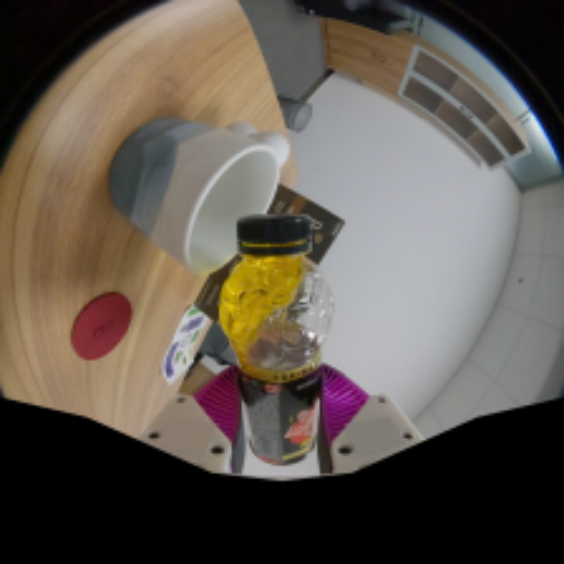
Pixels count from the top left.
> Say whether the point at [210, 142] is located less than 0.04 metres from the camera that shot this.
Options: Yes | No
No
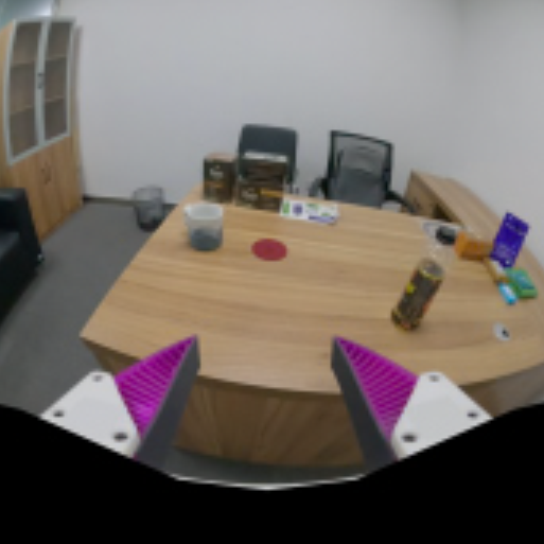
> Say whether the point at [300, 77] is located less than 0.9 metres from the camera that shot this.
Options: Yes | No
No
